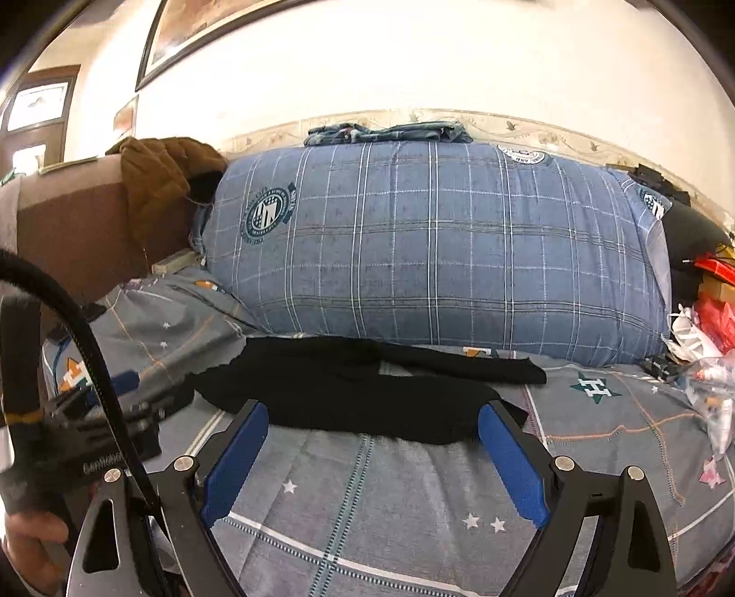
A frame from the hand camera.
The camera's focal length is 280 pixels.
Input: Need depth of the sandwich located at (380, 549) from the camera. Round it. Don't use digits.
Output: Not visible
